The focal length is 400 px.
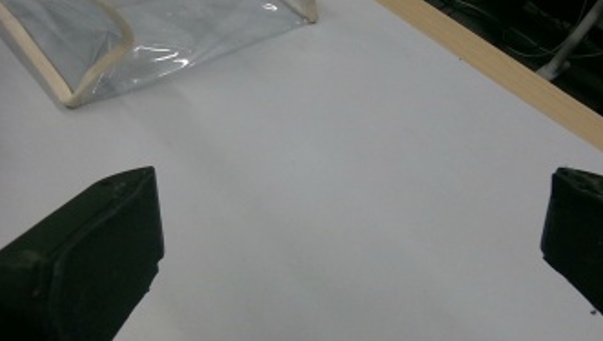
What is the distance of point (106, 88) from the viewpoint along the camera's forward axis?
312 mm

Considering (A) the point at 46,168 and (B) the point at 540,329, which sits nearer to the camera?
(B) the point at 540,329

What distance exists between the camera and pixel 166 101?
12.28 inches

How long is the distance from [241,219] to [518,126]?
263 millimetres

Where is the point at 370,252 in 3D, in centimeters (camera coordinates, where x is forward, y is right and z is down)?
(25.8, 4.5, 5.3)

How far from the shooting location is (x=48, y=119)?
287 millimetres

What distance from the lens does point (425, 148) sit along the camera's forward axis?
319 mm

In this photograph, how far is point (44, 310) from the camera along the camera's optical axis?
0.055 meters

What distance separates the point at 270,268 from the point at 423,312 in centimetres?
9.6

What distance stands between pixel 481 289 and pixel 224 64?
267 mm

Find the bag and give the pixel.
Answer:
(132,11)

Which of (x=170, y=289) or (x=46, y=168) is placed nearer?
(x=170, y=289)

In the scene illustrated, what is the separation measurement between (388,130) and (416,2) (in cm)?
26.6

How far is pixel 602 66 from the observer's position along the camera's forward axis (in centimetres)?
152.7

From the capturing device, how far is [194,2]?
0.398m

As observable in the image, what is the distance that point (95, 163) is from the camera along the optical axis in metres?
0.270

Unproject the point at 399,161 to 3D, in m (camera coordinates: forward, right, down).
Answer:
(0.307, 0.077, -0.007)

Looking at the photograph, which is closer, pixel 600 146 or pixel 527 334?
pixel 527 334
